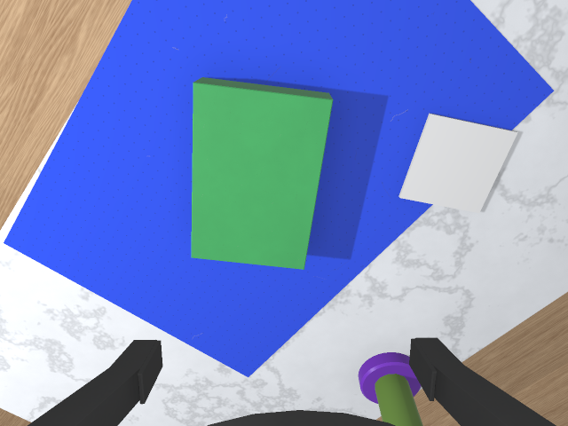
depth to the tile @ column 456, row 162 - 417 mm
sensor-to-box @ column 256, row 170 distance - 384 mm
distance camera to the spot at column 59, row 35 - 1182 mm
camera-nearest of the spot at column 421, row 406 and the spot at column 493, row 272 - the spot at column 493, row 272
